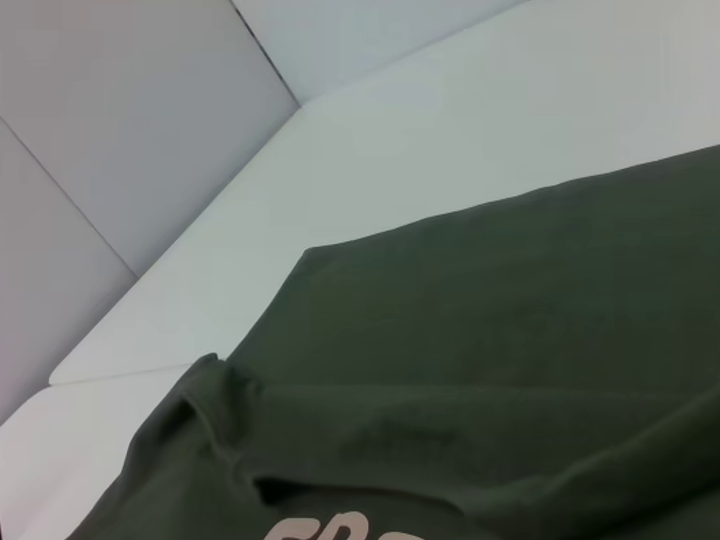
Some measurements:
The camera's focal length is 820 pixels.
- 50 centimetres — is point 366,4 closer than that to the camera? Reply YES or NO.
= NO
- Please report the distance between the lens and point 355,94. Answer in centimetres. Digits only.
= 111.9
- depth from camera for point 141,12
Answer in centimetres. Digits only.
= 107.3
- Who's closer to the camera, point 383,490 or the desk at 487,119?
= point 383,490
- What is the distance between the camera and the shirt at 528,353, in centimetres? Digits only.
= 43.8
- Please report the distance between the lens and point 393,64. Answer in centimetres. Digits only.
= 112.3
